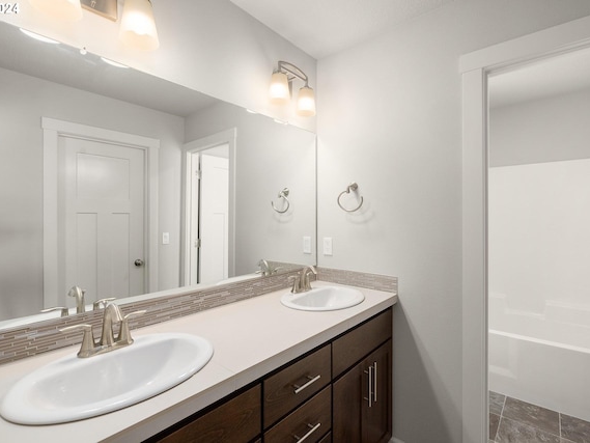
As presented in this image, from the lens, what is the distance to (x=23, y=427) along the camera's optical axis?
644 millimetres

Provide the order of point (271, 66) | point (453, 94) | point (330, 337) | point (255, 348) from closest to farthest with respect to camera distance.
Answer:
point (255, 348)
point (330, 337)
point (453, 94)
point (271, 66)

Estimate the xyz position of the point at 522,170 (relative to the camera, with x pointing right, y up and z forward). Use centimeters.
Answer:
(217, 48, 277)

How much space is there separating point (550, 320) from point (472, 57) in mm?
2534

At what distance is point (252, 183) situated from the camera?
1776mm

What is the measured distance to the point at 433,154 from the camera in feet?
5.08

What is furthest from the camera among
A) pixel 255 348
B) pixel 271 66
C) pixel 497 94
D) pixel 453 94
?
pixel 497 94

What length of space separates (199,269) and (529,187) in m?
3.02

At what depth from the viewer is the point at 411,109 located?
1626 mm

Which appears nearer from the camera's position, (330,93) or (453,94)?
(453,94)

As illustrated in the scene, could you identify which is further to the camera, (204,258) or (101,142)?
(204,258)

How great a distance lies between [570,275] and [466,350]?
6.41 feet

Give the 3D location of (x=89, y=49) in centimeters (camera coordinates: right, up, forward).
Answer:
(-73, 61, 109)

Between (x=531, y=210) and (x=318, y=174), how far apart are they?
7.22 ft

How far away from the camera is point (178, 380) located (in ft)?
2.59

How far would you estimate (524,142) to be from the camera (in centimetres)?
273

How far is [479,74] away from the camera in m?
1.40

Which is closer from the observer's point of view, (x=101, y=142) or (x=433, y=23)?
(x=101, y=142)

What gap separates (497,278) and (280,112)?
8.89 feet

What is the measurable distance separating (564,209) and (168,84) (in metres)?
3.26

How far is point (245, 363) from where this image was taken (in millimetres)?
898

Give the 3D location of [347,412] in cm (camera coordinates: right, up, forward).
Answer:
(24, -84, 131)

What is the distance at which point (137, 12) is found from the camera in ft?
3.57
